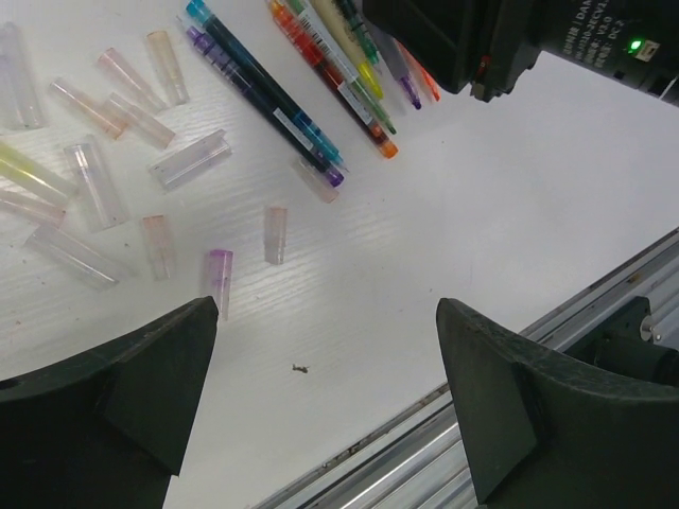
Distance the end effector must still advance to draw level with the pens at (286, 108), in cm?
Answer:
13 cm
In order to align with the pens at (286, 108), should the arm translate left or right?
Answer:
left
